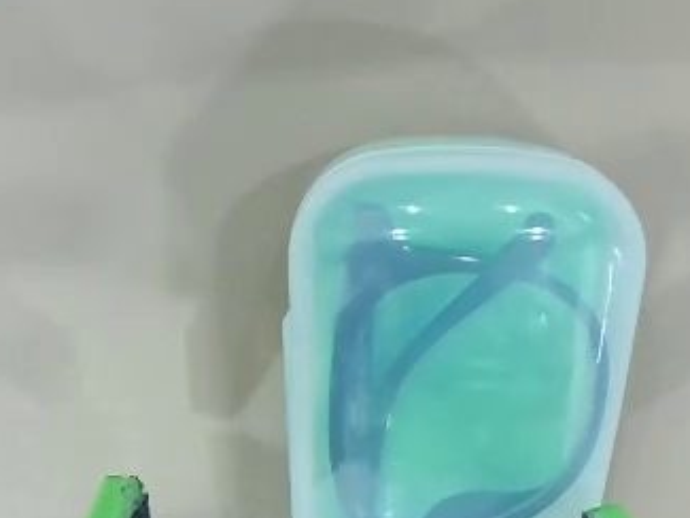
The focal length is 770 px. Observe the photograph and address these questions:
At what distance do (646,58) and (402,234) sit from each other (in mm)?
57

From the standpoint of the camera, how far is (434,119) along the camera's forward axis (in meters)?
0.139

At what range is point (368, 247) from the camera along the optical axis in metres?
0.132

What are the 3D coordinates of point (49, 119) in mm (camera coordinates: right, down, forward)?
(-58, -28, 142)

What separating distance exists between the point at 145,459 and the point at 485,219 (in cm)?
9.5

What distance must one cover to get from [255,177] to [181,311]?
3.3 cm

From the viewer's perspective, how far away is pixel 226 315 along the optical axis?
154mm

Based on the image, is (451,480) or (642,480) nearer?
(451,480)

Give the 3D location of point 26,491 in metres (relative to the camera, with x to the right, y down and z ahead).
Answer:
(-0.080, 0.057, 0.174)

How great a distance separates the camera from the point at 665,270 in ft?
0.481

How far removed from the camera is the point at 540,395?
0.138m

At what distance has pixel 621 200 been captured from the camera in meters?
0.140

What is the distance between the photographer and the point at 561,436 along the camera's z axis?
0.141 metres

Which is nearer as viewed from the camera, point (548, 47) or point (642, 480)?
point (548, 47)

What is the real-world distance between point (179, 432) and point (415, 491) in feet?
0.181

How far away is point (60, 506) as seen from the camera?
0.572 feet
